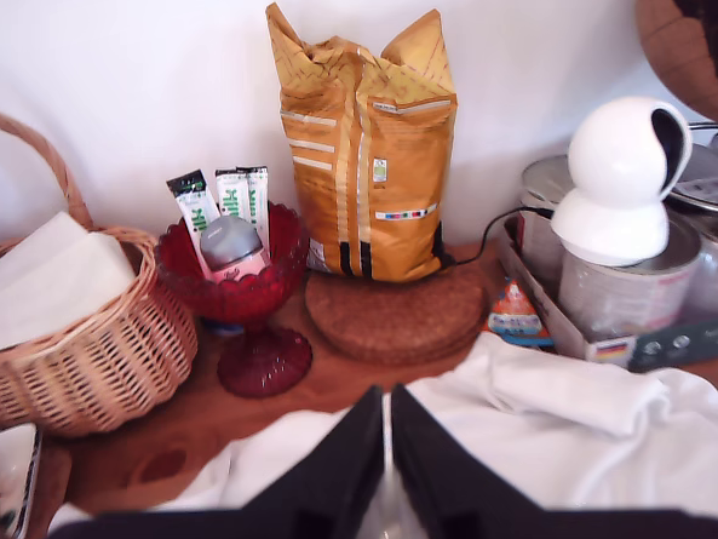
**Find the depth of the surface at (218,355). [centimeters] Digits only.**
56

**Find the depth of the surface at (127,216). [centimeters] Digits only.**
57

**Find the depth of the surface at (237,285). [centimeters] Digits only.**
42

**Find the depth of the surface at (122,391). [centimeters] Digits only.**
45

